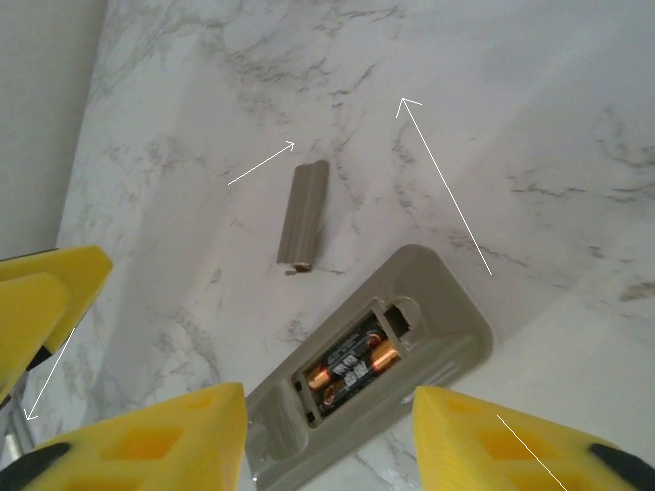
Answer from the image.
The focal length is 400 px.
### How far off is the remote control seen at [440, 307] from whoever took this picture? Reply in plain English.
5.2 inches, roughly.

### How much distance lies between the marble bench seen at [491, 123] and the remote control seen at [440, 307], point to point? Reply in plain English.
approx 2.8 inches

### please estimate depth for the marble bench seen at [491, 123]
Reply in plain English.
Looks like 5.8 inches.

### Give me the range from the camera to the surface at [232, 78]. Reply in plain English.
Its depth is about 11.5 inches.

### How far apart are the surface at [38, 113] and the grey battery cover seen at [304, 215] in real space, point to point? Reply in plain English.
About 23.8 inches.

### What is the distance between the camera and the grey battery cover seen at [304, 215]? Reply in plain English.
About 7.9 inches from the camera.

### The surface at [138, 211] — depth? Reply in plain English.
It's 15.0 inches away.

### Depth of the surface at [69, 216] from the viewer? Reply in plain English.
Maybe 22.1 inches.

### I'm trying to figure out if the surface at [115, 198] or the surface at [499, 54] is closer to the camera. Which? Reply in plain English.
The surface at [499, 54] is closer.

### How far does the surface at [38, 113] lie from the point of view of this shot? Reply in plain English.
I'd estimate 23.4 inches.

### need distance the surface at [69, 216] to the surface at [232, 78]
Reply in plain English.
16.1 inches or so.

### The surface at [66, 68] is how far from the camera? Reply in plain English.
Depth: 24.1 inches.

